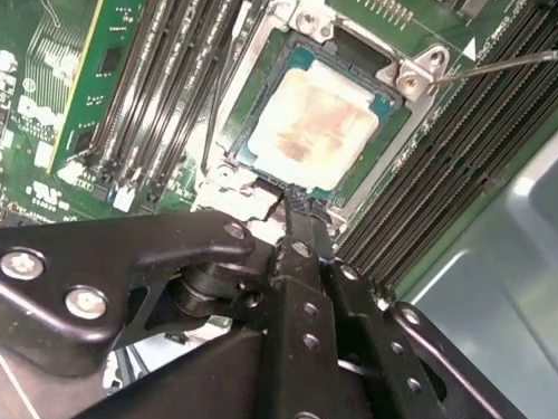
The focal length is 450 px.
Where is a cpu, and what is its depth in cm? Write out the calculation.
Location: (315, 125)
Edges: (282, 179), (344, 77)
Apparent size = √((344 - 282)² + (179 - 77)²) = 119 px
Physical size ≈ 4.8 cm
Distance = focal length × physical size / apparent size = 450 × 4.8 / 119 = 18.2 cm
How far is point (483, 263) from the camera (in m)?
0.19
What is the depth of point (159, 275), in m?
0.09
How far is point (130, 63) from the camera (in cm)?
17.0
